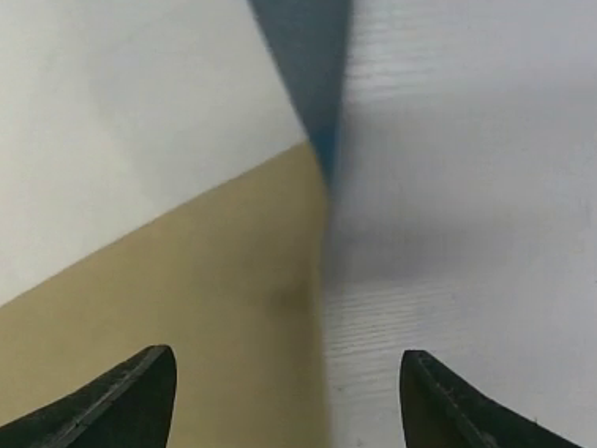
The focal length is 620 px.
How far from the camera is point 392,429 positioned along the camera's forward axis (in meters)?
0.233

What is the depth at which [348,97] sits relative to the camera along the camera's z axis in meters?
0.215

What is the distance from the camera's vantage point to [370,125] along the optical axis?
0.709 ft

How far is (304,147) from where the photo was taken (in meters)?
0.218

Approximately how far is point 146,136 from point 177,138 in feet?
0.037

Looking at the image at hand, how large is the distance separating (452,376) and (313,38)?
5.23 inches

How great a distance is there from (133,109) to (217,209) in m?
0.044

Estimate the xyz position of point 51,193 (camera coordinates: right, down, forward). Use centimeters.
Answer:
(-8.9, -1.1, 22.6)

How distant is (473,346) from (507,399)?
2.7 centimetres

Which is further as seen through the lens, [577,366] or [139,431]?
[577,366]

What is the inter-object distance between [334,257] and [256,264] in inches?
1.11

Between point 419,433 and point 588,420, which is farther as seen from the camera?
point 588,420

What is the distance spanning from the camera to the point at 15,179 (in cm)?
22.5

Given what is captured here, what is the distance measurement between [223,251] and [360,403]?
0.078 metres

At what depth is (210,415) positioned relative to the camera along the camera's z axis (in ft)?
0.774

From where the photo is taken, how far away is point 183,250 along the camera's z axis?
22.5cm

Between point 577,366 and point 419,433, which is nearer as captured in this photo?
point 419,433

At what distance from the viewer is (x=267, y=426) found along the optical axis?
235mm

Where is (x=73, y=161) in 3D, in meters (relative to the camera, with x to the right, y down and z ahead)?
(-0.080, -0.022, 0.223)

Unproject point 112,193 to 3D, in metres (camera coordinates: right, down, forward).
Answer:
(-0.066, -0.011, 0.224)

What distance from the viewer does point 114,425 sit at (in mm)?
104
